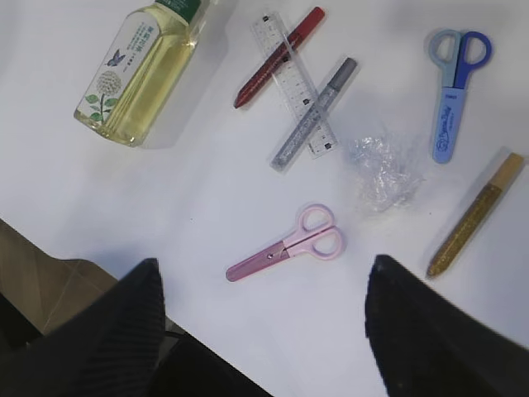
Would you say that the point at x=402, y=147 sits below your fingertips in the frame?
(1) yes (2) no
(2)
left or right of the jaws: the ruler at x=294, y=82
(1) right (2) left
(1)
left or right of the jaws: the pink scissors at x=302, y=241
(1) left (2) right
(2)
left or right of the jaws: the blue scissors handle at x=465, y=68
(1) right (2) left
(1)
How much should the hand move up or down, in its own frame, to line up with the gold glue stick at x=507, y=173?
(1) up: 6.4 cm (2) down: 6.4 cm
(2)
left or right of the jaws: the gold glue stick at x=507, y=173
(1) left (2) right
(2)
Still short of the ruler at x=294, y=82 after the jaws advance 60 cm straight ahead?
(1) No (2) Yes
(1)
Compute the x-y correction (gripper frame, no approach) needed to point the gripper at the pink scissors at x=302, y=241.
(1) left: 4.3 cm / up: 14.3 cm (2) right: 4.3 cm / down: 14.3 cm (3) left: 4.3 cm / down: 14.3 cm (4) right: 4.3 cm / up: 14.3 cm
(2)
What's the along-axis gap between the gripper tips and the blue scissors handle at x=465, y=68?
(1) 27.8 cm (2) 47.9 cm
(1)
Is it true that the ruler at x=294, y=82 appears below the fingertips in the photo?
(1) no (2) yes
(1)
